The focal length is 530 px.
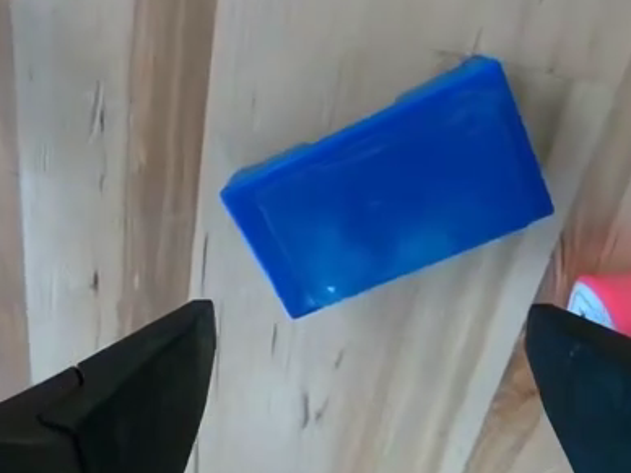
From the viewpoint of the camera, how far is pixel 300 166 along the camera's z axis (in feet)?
0.348

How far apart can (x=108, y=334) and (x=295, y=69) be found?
0.088m

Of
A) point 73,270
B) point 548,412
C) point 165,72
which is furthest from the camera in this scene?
point 73,270

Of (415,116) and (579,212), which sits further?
(579,212)

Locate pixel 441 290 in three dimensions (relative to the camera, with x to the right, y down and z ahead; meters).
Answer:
(0.032, 0.014, 0.135)

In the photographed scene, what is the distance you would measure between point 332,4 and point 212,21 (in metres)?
0.026

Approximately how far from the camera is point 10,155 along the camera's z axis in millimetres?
127

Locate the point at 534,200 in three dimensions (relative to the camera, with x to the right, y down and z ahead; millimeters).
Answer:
(44, -7, 105)

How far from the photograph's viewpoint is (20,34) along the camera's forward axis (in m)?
0.115

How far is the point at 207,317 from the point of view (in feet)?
0.339

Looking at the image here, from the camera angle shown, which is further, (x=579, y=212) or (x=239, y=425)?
(x=239, y=425)

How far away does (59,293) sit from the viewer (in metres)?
0.142

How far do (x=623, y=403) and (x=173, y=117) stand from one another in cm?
10.4

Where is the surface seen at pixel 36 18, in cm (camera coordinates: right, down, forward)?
(-6.0, -4.7, 11.4)

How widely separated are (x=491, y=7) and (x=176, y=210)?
0.277 ft

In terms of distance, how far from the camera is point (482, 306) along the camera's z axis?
13.6 centimetres

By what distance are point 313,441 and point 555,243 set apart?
9.0 centimetres

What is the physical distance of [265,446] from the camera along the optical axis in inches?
6.28

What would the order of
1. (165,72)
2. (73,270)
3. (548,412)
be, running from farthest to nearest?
(73,270) > (165,72) > (548,412)

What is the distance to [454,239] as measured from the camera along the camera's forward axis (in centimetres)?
10.9

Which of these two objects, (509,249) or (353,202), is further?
(509,249)

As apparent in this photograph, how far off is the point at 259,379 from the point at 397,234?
6.6 centimetres

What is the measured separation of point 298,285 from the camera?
0.116m
